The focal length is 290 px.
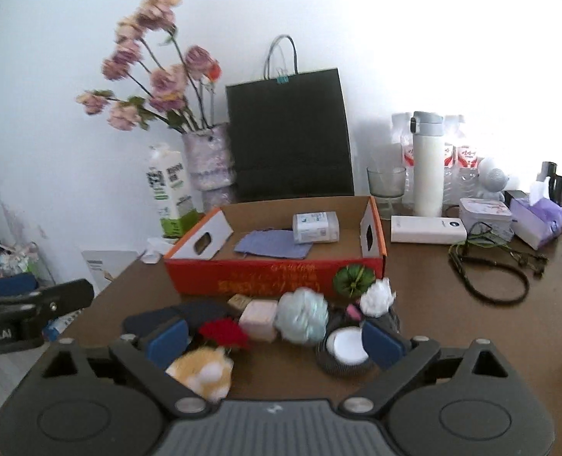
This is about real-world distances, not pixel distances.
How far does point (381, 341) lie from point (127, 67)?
0.71 metres

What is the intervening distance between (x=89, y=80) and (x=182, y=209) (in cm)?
64.4

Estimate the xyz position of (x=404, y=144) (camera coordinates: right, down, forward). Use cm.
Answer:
(27.5, -19.2, 58.0)

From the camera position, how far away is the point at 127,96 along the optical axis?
73.0 centimetres

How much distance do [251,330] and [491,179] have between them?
23.43 inches

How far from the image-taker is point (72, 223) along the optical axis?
3.555ft

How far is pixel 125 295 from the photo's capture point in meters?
0.47

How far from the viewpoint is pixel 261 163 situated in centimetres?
60.9

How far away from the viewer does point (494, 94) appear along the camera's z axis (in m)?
0.48

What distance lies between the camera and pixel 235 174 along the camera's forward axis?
0.67 m

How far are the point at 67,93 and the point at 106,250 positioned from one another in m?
0.70

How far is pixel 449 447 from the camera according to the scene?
0.114 feet

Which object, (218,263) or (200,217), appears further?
(200,217)

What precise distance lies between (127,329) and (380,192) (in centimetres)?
51.2

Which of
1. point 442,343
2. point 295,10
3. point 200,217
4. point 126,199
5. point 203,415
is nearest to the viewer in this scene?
point 203,415

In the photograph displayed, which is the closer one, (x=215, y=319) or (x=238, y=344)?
(x=238, y=344)

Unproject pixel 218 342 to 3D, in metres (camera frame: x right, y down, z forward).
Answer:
(-0.068, 0.122, 0.287)

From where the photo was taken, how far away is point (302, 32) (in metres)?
0.55

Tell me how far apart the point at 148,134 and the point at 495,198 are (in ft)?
3.16

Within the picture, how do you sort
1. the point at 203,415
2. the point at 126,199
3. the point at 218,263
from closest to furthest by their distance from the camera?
1. the point at 203,415
2. the point at 218,263
3. the point at 126,199

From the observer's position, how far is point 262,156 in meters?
0.60

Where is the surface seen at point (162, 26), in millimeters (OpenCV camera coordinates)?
(-201, -357, 374)
